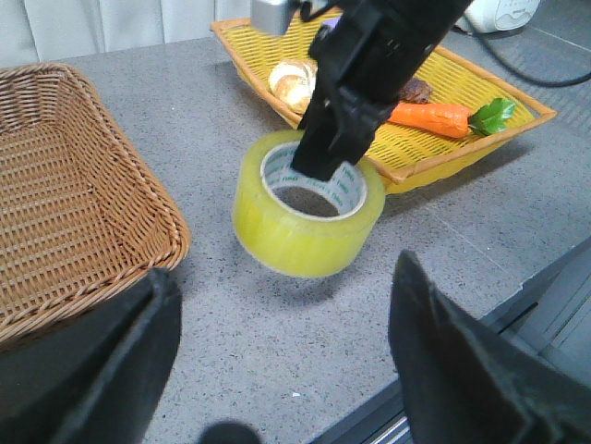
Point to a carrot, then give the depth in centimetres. (439, 115), 57 centimeters
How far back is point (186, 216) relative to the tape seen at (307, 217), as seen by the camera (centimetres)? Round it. roughly 15 centimeters
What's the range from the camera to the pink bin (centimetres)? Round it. I can't answer that: there isn't a pink bin in the photo.
